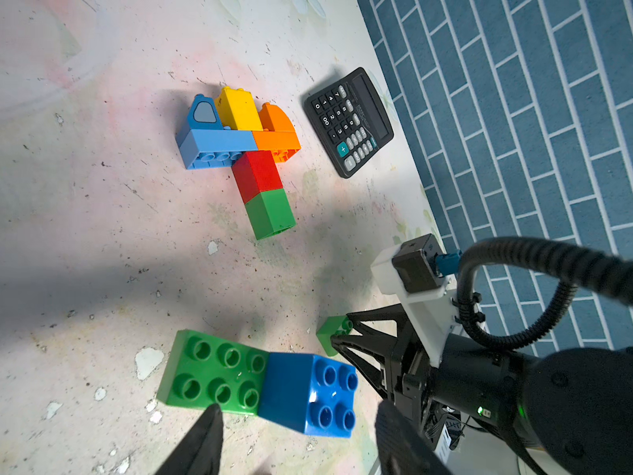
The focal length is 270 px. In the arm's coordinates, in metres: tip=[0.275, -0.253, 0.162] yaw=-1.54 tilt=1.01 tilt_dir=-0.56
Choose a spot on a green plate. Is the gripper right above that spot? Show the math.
Green plate: at (213, 372)
Where the gripper would land: (231, 389)
Error right in the picture ≈ -0.010 m
Error up in the picture ≈ 0.008 m
Picture right, in the arm's axes = (cos(yaw), sin(yaw)) = (cos(-1.54), sin(-1.54)) = (0.031, -1.000)
Picture up, in the arm's axes = (-sin(yaw), cos(yaw)) = (1.000, 0.031)
Move = error right × picture right + error up × picture up = -0.010 × (0.031, -1.000) + 0.008 × (1.000, 0.031) = (0.008, 0.010) m
New position = tip + move = (0.275, -0.253) + (0.008, 0.010) = (0.283, -0.243) m
Distance to move = √(0.008² + 0.010²) = 0.013 m
Lined up (within 0.02 m)? 0.013 < 0.02, so yes
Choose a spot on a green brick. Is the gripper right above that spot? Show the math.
Green brick: at (269, 213)
Where the gripper would land: (231, 389)
Error right in the picture ≈ 0.061 m
Error up in the picture ≈ 0.133 m
Picture right, in the arm's axes = (cos(yaw), sin(yaw)) = (cos(-1.54), sin(-1.54)) = (0.031, -1.000)
Picture up, in the arm's axes = (-sin(yaw), cos(yaw)) = (1.000, 0.031)
Move = error right × picture right + error up × picture up = 0.061 × (0.031, -1.000) + 0.133 × (1.000, 0.031) = (0.135, -0.057) m
New position = tip + move = (0.275, -0.253) + (0.135, -0.057) = (0.410, -0.310) m
Distance to move = √(0.135² + (-0.057)²) = 0.147 m
Lined up (within 0.02 m)? 0.147 ≥ 0.02, so no
